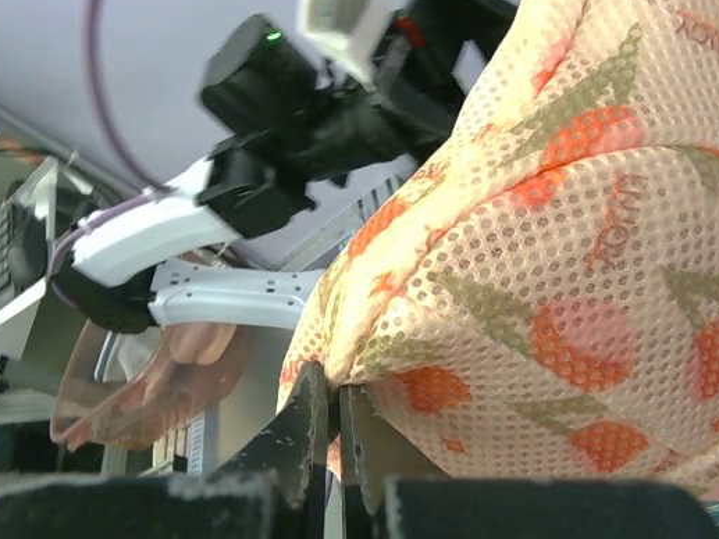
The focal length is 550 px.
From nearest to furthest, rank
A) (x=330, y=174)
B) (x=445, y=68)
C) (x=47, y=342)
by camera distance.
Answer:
(x=445, y=68) < (x=330, y=174) < (x=47, y=342)

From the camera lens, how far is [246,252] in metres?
0.948

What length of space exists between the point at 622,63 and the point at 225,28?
0.647 metres

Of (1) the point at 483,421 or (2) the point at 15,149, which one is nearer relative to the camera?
(1) the point at 483,421

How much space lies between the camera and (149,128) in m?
0.760

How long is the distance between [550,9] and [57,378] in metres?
2.049

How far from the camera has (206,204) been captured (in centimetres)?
43.3

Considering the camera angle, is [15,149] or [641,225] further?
[15,149]

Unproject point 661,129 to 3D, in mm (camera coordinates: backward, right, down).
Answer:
(-121, 65, -30)

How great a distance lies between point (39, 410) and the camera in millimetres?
1827

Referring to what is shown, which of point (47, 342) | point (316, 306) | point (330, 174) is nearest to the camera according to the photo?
point (316, 306)

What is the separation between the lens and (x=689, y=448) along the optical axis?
130mm

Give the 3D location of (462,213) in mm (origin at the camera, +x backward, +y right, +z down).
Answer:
(-119, 22, -12)

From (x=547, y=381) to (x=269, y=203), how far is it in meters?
0.322

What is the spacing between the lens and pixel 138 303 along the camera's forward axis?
565mm

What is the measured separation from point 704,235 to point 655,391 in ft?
0.119

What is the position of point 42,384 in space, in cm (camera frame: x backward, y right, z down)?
(-178.6, -107.9, 38.9)

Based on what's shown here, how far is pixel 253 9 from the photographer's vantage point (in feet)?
2.182

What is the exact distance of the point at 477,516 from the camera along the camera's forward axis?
0.036 meters

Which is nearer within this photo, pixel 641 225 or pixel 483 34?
pixel 641 225

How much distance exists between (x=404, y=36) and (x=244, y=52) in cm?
9.6

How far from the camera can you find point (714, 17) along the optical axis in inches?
5.09

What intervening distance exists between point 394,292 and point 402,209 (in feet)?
0.070
